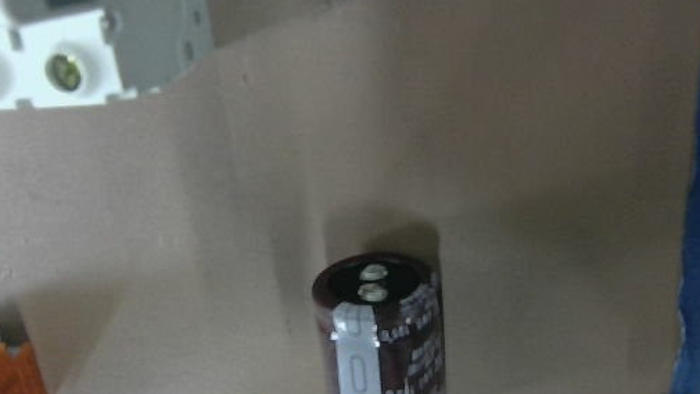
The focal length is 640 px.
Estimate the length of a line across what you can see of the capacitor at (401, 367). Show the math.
Actual size ≈ 2.9 cm
Edge pixels: (328, 376), (443, 363)
Size in pixels = √((443 − 328)² + (376 − 363)²) = 116 px
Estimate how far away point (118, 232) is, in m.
0.174
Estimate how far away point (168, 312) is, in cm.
18.2
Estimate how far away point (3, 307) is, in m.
0.187
